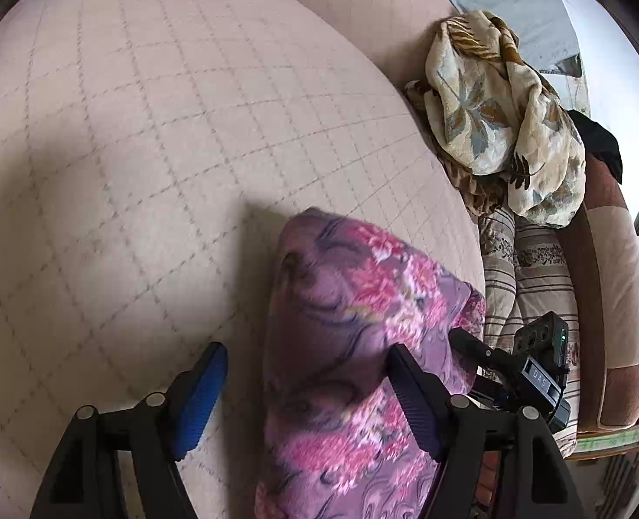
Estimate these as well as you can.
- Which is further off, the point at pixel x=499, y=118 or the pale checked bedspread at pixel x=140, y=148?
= point at pixel x=499, y=118
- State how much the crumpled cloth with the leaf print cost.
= I can't tell its cost from the photo.
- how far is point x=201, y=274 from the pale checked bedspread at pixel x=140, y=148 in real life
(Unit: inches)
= 2.7
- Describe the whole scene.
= A pale surface with a diamond stitched pattern fills much of the view, with a purple and pink floral fabric item lying on it. On the right are a crumpled cream cloth with a leaf print and several patterned or brown fabric items. Black robotic gripper parts, some with blue pads, reach in from the bottom and right.
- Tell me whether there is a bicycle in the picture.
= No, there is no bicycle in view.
